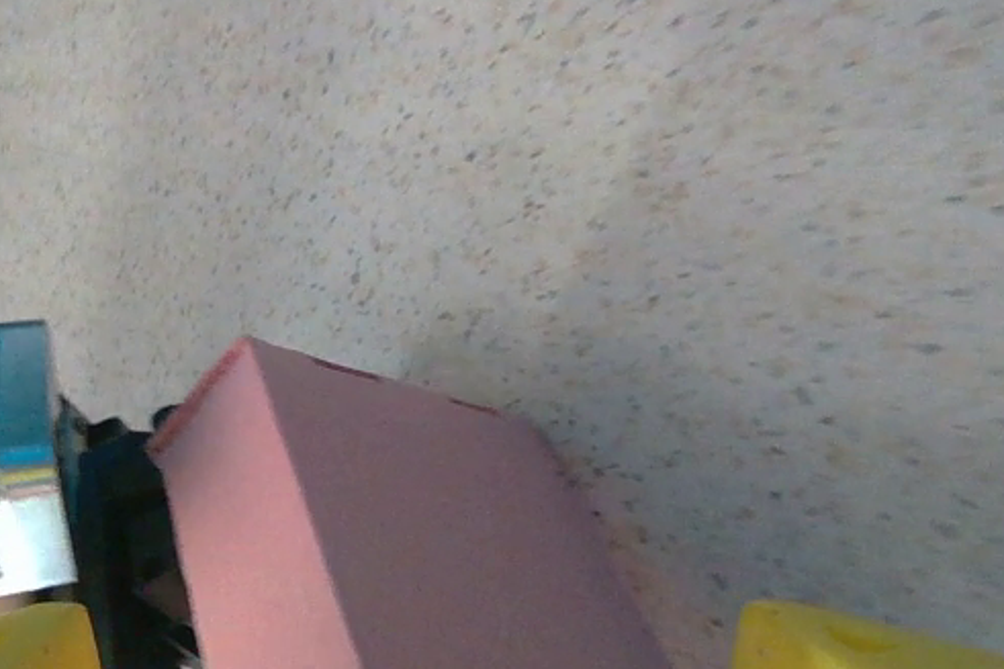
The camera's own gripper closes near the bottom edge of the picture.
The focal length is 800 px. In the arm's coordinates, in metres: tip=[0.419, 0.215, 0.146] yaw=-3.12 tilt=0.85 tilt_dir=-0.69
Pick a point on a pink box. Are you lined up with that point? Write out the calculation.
Pink box: pixel (430, 653)
Going straight down, the gripper lands at: (774, 505)
Offset right in the image ~ -0.025 m
Offset up in the image ~ -0.014 m
Image right, in the arm's axes = (cos(yaw), sin(yaw)) = (cos(-3.12), sin(-3.12)) = (-1.000, -0.022)
Image up, in the arm's axes = (-sin(yaw), cos(yaw)) = (0.022, -1.000)
Move = offset right * image right + offset up * image up = -0.025 * (-1.000, -0.022) + (-0.014) * (0.022, -1.000) = (0.025, 0.015) m
Goal = tip + move = (0.419, 0.215) + (0.025, 0.015) = (0.444, 0.230) m
Distance to move = sqrt(0.025**2 + 0.015**2) = 0.029 m
Lined up (within 0.02 m)? 0.029 >= 0.02, so no
